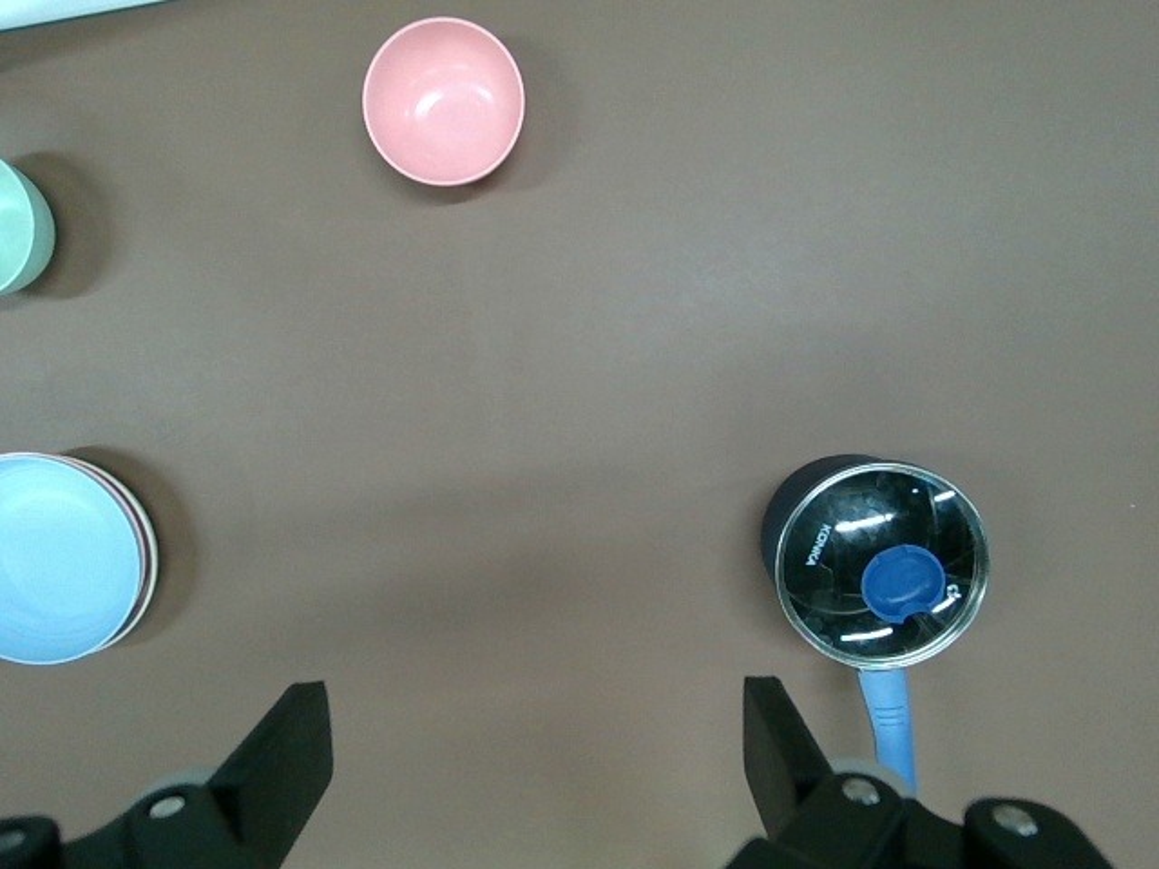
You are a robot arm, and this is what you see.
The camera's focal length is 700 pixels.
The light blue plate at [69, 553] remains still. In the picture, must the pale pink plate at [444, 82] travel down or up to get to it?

down

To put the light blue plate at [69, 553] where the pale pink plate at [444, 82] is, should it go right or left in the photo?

right

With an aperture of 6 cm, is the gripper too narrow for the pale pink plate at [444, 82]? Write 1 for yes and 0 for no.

1

